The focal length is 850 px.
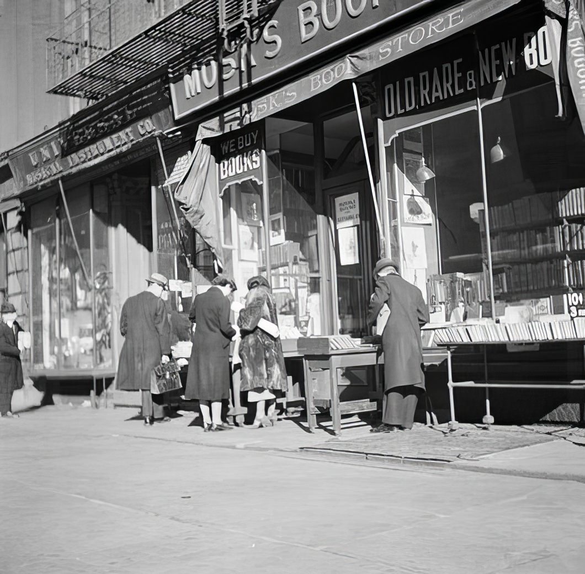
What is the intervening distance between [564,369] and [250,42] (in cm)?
650

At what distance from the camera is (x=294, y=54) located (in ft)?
37.7

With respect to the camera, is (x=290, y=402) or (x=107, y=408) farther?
(x=107, y=408)

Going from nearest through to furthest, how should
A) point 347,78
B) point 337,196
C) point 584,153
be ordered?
1. point 584,153
2. point 347,78
3. point 337,196

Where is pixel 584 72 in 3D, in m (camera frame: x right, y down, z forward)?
(2.81, -2.07, 8.20)

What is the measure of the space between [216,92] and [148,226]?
5293 millimetres

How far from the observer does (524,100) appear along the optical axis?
9.31 meters

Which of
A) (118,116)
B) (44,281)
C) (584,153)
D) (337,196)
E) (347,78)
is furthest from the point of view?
(44,281)

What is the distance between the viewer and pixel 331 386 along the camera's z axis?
9562 mm

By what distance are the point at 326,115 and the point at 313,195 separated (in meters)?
1.23

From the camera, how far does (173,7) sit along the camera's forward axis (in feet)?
49.1

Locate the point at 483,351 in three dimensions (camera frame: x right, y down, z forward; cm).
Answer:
(215, 73, 957)

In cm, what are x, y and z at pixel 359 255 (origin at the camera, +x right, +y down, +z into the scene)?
(101, -47, 1279)

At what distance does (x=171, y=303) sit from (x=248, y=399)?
172 inches

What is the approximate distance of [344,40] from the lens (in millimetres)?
10648

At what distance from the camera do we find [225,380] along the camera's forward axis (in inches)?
430

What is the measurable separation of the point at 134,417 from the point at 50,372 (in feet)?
15.7

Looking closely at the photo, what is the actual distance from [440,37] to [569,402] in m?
4.15

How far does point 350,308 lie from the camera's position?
43.0ft

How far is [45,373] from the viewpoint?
18.3 m

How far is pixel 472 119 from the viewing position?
389 inches

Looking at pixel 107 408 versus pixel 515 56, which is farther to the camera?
pixel 107 408
